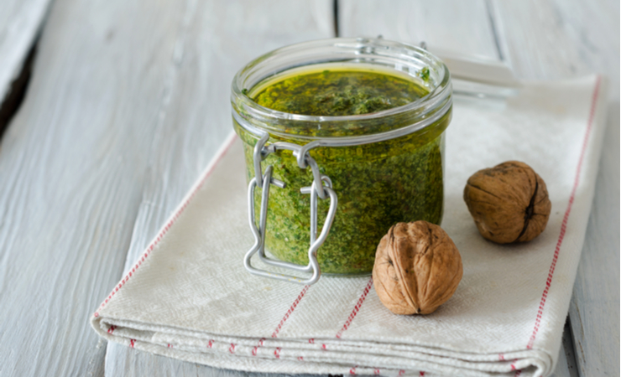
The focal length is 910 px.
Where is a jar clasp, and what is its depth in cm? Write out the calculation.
Position in the image: (314, 191)
Endpoints: (287, 142), (290, 280)
Size in pixels = √((290 − 287)² + (280 − 142)²) = 138 px
Actual size ≈ 5.6 cm
Distance = focal length × actual size / size in pixels = 910 × 5.6 / 138 = 36.9 cm
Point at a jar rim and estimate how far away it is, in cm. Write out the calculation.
Position in the image: (343, 54)
Endpoints: (231, 91), (449, 80)
Size in pixels = √((449 − 231)² + (91 − 80)²) = 218 px
Actual size ≈ 10.2 cm
Distance = focal length × actual size / size in pixels = 910 × 10.2 / 218 = 42.6 cm
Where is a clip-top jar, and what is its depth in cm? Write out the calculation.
Position in the image: (338, 156)
Endpoints: (278, 278), (395, 42)
Size in pixels = √((395 − 278)² + (278 − 42)²) = 263 px
Actual size ≈ 11.2 cm
Distance = focal length × actual size / size in pixels = 910 × 11.2 / 263 = 38.8 cm
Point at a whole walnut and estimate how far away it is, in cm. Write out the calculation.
Position in the image: (416, 268)
Endpoints: (402, 313), (430, 223)
Size in pixels = √((430 − 402)² + (313 − 223)²) = 94 px
Actual size ≈ 3.8 cm
Distance = focal length × actual size / size in pixels = 910 × 3.8 / 94 = 36.8 cm
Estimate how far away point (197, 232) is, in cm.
44.0
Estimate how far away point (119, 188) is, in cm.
50.3
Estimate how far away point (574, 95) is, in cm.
55.4
